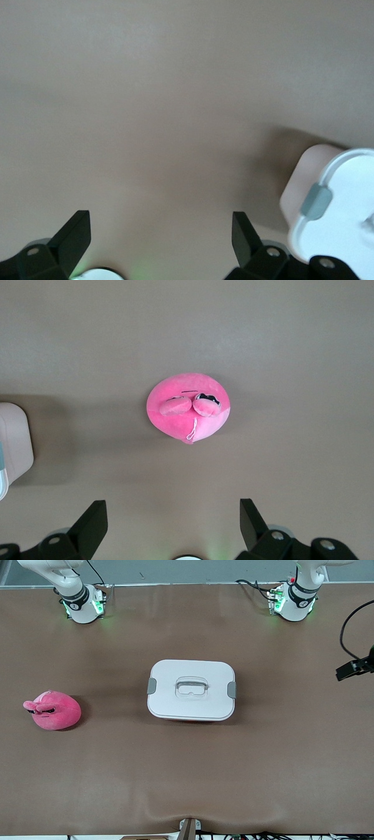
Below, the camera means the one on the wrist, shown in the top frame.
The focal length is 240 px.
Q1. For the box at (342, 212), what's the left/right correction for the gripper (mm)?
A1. Right: 308 mm

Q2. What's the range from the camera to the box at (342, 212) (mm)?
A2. About 430 mm

